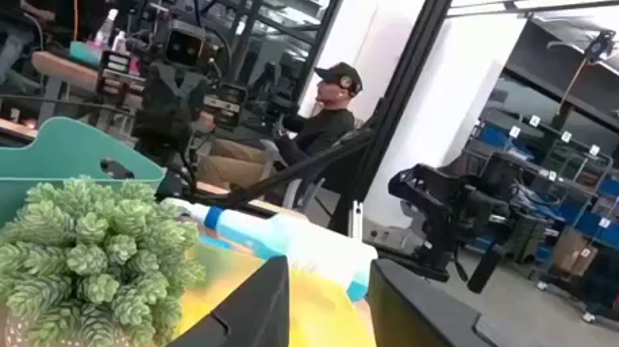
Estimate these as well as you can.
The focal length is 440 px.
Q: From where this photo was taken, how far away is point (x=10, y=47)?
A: It's about 11.7 ft away.
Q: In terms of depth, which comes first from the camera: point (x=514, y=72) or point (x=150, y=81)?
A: Point (x=150, y=81) is nearer the lens.
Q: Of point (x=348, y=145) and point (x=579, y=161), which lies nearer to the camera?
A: Closer: point (x=348, y=145)
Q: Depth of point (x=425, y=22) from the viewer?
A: I'd estimate 2.5 ft.
